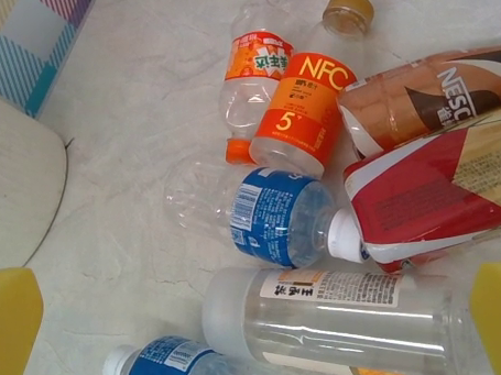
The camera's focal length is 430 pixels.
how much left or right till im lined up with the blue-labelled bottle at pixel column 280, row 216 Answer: Right: 1.9 cm.
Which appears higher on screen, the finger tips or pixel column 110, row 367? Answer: The finger tips.
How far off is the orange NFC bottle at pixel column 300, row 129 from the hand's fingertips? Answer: Roughly 21.5 cm.
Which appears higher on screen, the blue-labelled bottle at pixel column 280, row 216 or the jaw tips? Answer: The blue-labelled bottle at pixel column 280, row 216.
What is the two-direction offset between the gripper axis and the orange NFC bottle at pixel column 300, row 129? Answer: Right: 3.4 cm / down: 6.4 cm.
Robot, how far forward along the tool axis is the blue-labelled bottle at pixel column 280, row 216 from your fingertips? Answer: Roughly 15.2 cm.
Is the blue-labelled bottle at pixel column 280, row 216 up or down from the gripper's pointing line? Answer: Down.
